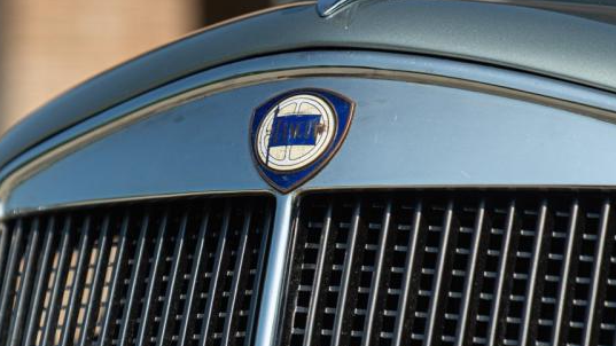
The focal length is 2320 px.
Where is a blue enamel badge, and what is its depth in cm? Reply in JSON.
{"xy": [297, 135], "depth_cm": 127.9}
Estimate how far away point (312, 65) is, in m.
1.292
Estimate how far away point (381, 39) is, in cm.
127.9
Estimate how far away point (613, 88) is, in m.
1.210
